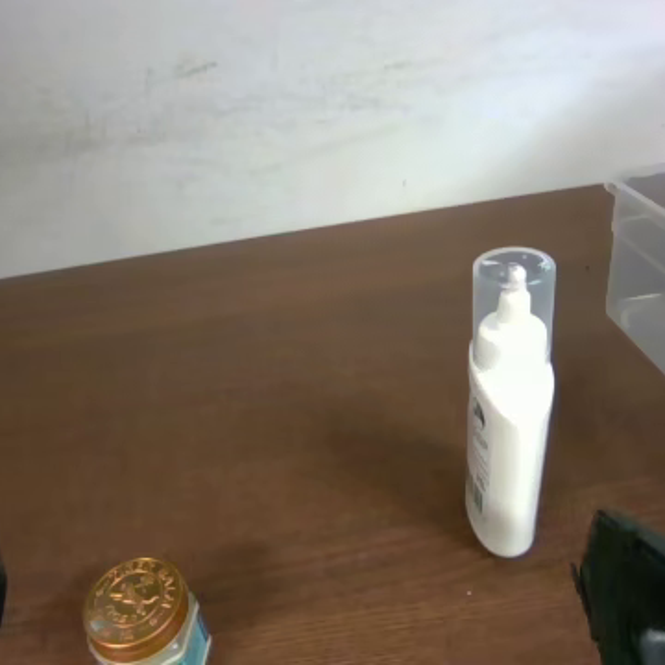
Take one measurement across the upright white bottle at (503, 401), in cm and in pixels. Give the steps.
Physical span ≈ 2.9 cm
Opposite edges: (472, 401), (551, 403)
Span in the image = √((551 − 472)² + (403 − 401)²) = 79 px
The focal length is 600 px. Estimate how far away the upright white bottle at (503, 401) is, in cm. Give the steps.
Depth = focal length × physical span / span in the image = 600 × 2.9 / 79 = 22.0 cm
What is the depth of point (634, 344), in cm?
39.6
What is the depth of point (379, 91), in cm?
56.3
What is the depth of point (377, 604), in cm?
26.6
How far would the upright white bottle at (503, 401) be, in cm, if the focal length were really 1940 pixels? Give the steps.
Depth = focal length × physical span / span in the image = 1940 × 2.9 / 79 = 71.2 cm
